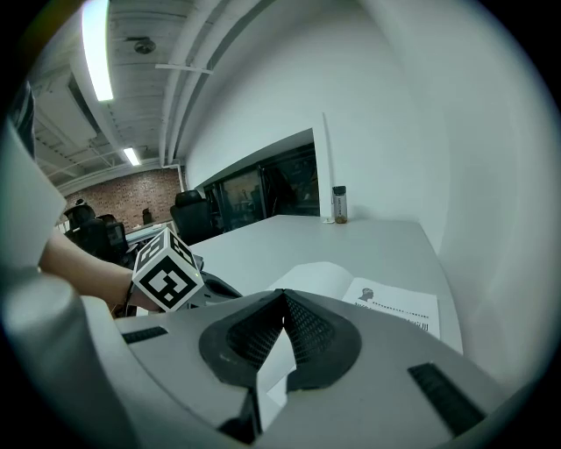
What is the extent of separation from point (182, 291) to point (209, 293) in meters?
0.06

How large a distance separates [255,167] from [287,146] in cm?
64.5

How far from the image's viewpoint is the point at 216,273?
0.38 m

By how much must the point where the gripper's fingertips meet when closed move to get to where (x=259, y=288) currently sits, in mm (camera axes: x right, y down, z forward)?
(-52, 101, 192)

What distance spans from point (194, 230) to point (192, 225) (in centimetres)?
5.8

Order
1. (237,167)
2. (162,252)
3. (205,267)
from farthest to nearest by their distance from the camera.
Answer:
(237,167) > (205,267) > (162,252)

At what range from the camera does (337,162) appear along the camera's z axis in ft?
2.37

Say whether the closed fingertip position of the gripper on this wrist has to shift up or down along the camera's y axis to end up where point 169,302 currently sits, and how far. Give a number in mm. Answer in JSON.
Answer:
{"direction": "down", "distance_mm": 39}

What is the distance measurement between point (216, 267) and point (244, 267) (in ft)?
0.36

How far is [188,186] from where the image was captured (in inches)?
127.79

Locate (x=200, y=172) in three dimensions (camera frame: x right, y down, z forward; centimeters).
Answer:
(-167.0, -104.4, 231.5)

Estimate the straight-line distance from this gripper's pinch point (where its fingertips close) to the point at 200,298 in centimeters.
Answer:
13.1

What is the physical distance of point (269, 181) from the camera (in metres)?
1.56

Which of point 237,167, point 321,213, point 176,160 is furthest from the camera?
point 176,160

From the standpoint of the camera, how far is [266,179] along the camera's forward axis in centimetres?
158.0

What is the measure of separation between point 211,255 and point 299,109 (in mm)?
1048

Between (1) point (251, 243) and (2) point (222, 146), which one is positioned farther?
(2) point (222, 146)

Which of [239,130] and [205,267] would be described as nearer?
[205,267]

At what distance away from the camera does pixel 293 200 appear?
141.6 centimetres

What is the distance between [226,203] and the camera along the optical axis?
249.0cm

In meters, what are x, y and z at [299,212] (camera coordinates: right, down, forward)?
(0.170, -0.123, 1.402)

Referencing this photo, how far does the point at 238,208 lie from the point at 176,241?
7.093 feet

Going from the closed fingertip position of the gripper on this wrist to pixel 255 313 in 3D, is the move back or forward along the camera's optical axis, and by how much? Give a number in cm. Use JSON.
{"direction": "back", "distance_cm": 3.9}

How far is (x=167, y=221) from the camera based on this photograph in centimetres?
311.5

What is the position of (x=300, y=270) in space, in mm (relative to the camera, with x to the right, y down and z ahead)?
(42, 117, 322)

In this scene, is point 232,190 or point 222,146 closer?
point 222,146

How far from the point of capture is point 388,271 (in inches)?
10.38
